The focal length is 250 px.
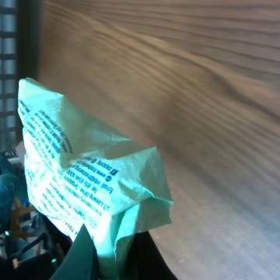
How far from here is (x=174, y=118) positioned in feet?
0.677

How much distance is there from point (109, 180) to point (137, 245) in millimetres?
21

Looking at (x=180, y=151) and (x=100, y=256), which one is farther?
(x=180, y=151)

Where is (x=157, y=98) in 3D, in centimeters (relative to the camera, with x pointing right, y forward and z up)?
(1.5, 21.8, 3.6)

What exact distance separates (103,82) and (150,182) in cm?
22.3

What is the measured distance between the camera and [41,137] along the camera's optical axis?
0.102 meters

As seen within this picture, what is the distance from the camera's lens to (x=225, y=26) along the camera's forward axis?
0.534 feet

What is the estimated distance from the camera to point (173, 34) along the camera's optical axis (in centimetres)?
19.6

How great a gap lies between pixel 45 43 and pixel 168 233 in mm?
359

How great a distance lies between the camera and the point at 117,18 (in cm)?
24.8

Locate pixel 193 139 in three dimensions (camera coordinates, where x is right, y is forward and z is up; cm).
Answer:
(4.0, 19.3, 0.0)

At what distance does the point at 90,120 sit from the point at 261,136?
104 millimetres

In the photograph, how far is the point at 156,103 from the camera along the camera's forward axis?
220 mm

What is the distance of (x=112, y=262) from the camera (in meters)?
0.072

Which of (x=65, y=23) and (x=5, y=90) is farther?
(x=5, y=90)

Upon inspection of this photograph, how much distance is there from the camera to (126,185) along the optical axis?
0.079 meters

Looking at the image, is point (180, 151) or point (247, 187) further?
point (180, 151)
